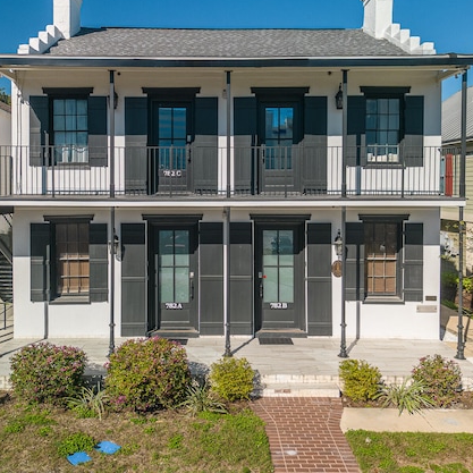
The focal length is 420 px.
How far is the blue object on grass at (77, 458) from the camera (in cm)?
553.5
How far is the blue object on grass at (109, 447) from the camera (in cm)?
577.0
